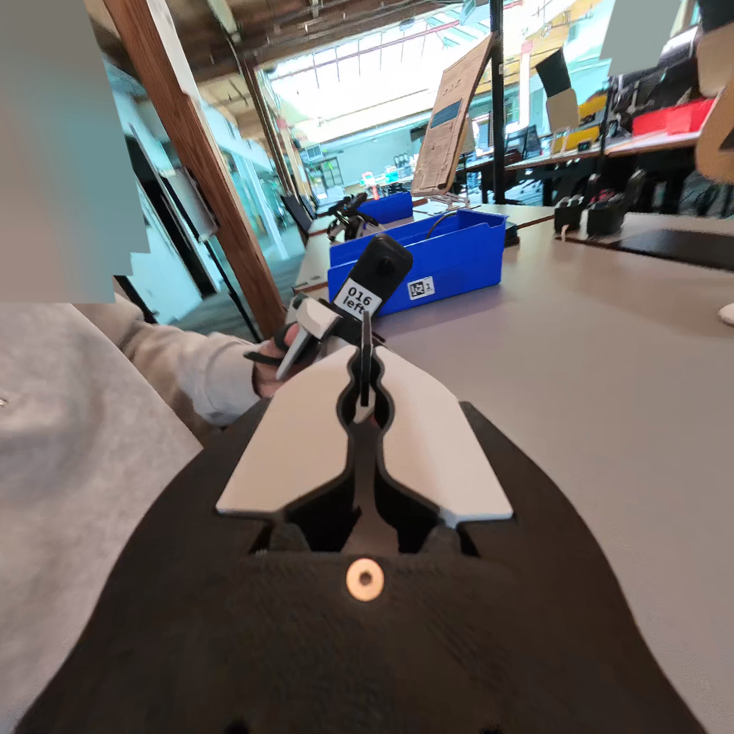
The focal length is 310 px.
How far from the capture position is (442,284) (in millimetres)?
498

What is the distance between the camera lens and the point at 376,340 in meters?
0.247

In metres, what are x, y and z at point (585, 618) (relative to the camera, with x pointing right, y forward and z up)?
(0.035, 0.050, -0.041)

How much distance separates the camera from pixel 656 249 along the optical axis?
46.5cm

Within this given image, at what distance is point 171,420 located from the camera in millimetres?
264

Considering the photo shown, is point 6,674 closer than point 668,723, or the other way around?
point 668,723

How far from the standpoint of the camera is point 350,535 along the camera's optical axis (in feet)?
0.690

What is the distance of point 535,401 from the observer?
0.885ft

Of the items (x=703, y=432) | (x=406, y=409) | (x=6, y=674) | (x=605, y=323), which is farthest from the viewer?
(x=605, y=323)

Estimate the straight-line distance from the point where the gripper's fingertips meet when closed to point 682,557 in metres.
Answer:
0.189

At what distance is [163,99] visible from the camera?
1.448m

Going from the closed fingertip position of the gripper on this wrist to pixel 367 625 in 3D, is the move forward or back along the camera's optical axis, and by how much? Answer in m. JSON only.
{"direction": "back", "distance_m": 0.100}

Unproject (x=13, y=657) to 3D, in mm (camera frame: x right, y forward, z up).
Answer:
(-163, 142, -134)

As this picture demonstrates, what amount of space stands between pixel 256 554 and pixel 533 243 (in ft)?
2.491

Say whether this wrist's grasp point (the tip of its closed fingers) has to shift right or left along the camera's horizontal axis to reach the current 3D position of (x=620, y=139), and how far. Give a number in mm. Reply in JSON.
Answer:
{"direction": "right", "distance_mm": 1661}

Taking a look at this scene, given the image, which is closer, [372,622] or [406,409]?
[372,622]

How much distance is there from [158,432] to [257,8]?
6.665 metres

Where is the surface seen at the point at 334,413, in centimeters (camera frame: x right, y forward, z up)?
(-1.0, 9.1, -1.4)

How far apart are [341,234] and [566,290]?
1.269 metres

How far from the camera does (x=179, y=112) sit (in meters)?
1.475

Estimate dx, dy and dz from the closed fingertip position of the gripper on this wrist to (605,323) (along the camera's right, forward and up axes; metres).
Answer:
(0.265, 0.195, 0.041)

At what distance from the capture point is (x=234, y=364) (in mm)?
298

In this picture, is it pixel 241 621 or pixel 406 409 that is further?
pixel 406 409

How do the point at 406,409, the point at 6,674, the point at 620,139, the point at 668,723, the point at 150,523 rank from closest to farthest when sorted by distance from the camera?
the point at 668,723 → the point at 150,523 → the point at 406,409 → the point at 6,674 → the point at 620,139

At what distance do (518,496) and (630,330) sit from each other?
351 millimetres

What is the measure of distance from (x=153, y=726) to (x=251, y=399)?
0.873 ft
